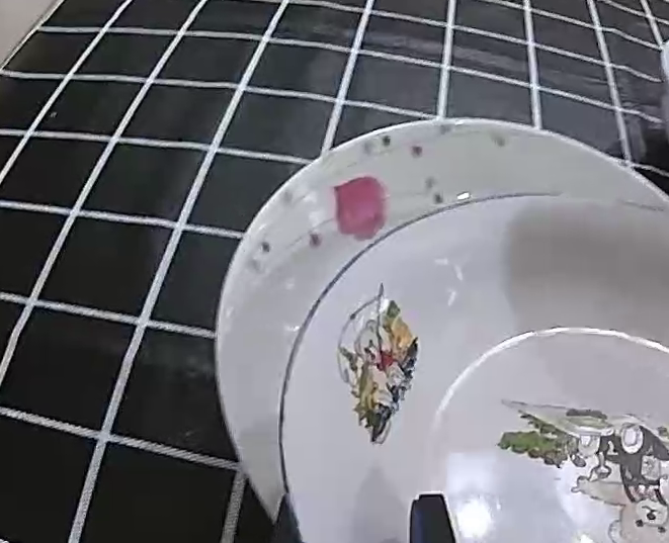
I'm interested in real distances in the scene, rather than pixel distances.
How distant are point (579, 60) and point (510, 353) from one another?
0.852 feet

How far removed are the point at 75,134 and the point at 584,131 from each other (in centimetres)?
25.4

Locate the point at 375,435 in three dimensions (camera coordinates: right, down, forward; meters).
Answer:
(0.009, 0.034, 0.127)

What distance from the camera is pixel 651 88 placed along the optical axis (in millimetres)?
334

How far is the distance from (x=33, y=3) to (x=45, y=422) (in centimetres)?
125.6

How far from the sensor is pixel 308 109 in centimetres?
29.3

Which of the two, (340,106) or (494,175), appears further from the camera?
(340,106)

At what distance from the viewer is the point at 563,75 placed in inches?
12.97

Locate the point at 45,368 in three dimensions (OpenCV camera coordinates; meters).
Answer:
(-0.106, 0.033, 0.207)

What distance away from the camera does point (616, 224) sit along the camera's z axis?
0.168 meters

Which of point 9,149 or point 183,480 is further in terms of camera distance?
point 9,149

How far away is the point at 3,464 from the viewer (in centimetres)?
18.5

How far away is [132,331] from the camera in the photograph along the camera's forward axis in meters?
0.218

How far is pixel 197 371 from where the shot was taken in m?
0.210

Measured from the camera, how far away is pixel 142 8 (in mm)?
346

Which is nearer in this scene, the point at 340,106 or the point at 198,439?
the point at 198,439

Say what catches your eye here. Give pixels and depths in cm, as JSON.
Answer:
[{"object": "checked table", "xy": [149, 75], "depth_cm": 30.5}, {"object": "pink-flowered plate", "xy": [402, 186], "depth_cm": 22.4}]
